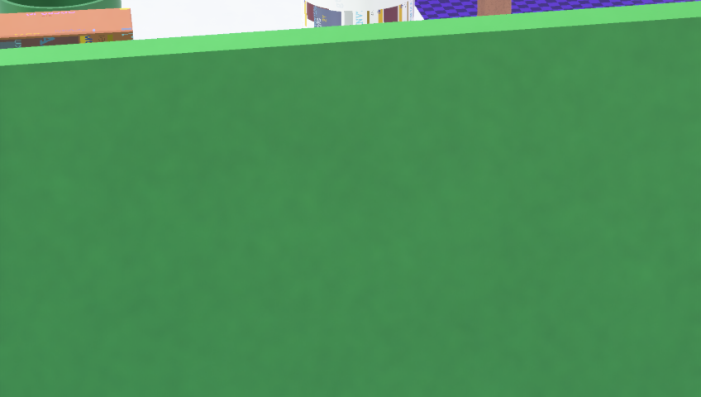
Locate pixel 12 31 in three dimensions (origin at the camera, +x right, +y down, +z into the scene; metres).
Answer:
(-0.183, -0.091, 1.227)

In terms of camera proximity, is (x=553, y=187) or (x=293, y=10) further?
(x=293, y=10)

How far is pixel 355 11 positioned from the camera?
148.5 cm

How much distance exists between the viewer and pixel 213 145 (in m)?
0.929

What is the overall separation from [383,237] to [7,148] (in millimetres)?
163

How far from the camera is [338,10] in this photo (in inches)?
58.52

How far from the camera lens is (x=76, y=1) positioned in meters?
1.618

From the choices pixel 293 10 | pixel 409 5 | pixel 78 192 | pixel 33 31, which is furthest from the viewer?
pixel 293 10

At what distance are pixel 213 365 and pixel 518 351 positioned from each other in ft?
0.442

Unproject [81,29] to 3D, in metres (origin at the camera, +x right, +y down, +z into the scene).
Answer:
(-0.146, -0.092, 1.228)

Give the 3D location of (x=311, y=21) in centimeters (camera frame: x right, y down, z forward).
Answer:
(-2.6, -11.8, 150.4)

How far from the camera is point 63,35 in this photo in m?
1.223

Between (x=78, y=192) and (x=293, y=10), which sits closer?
(x=78, y=192)

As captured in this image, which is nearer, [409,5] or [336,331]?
[336,331]

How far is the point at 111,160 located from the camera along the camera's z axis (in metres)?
0.923

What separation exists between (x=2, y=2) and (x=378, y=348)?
2.137 ft

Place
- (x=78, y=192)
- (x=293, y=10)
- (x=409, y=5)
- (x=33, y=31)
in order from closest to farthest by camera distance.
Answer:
(x=78, y=192) < (x=33, y=31) < (x=409, y=5) < (x=293, y=10)

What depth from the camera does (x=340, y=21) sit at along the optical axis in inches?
58.63

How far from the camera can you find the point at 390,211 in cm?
95.5

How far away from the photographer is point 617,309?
0.994 meters

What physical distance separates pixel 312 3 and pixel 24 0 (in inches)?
9.19

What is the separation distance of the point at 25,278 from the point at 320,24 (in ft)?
1.942
